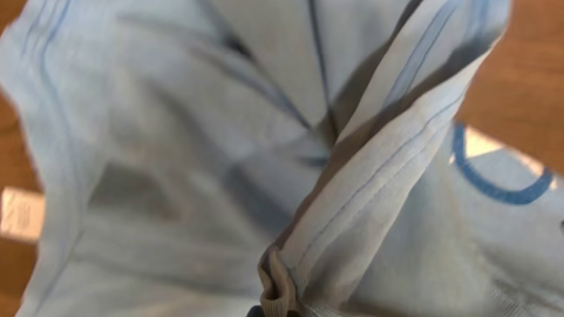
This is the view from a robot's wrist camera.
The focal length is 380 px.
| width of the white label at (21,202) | 2.4 cm |
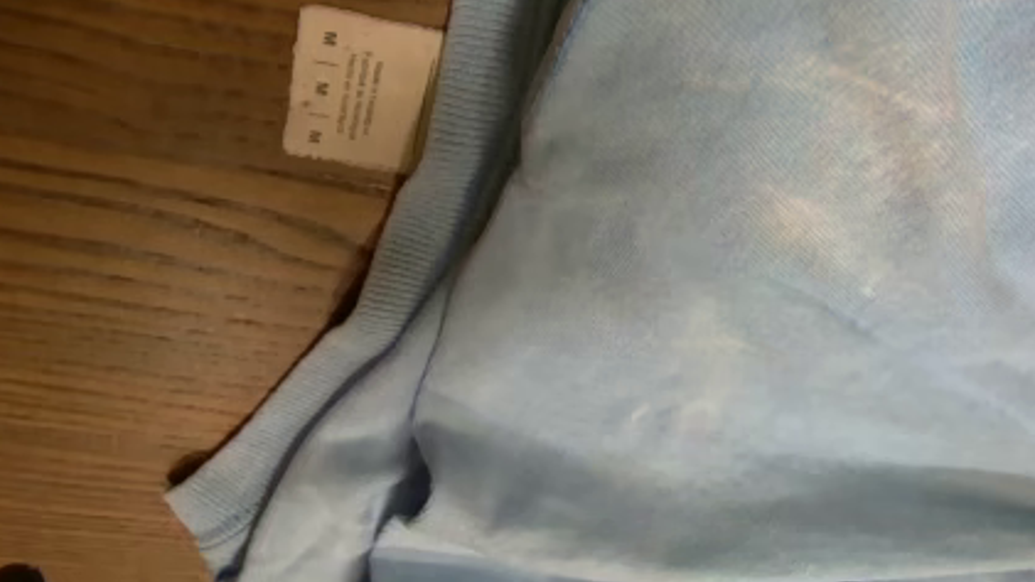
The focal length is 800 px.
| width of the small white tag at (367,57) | 2.3 cm |
